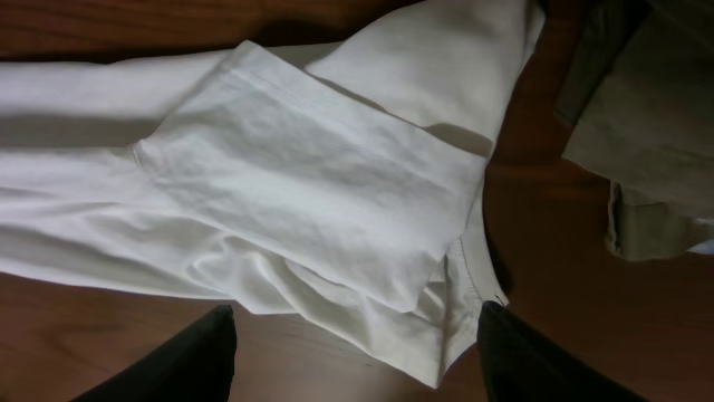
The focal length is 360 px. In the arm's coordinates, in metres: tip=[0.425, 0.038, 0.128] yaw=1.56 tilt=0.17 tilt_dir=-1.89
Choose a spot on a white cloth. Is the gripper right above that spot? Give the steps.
White cloth: pixel (107, 227)
Going straight down, the gripper lands at: (388, 187)
Error right in the picture ~ -0.199 m
Error up in the picture ~ -0.046 m
Picture right, in the arm's axes = (cos(yaw), sin(yaw)) = (cos(1.56), sin(1.56)) = (0.011, 1.000)
Picture up, in the arm's axes = (-sin(yaw), cos(yaw)) = (-1.000, 0.011)
Move = error right * picture right + error up * picture up = -0.199 * (0.011, 1.000) + (-0.046) * (-1.000, 0.011) = (0.044, -0.200) m
Goal = tip + move = (0.425, 0.038) + (0.044, -0.200) = (0.469, -0.162) m
Length of the move = sqrt(0.044**2 + (-0.200)**2) = 0.205 m
Lined up (within 0.02 m)? 0.205 >= 0.02, so no
